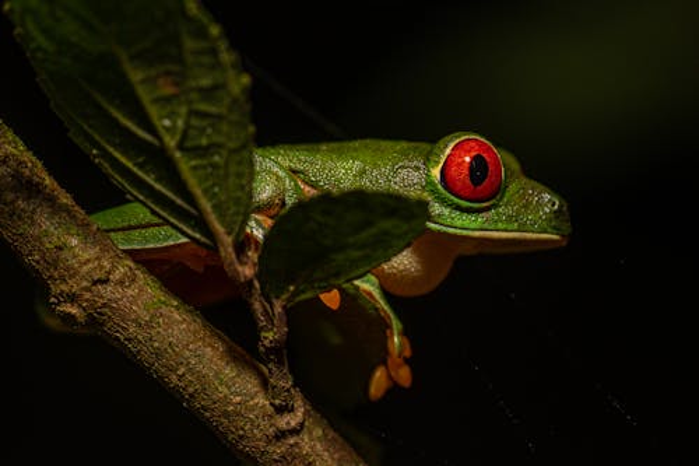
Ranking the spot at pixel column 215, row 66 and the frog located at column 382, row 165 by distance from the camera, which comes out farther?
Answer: frog located at column 382, row 165
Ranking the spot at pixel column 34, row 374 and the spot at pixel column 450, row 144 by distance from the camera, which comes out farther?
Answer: spot at pixel column 34, row 374
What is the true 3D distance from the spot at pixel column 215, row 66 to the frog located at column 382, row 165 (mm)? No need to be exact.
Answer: 65
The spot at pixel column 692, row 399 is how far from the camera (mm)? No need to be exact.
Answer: 250
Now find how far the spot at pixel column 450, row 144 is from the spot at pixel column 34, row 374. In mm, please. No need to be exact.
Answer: 86
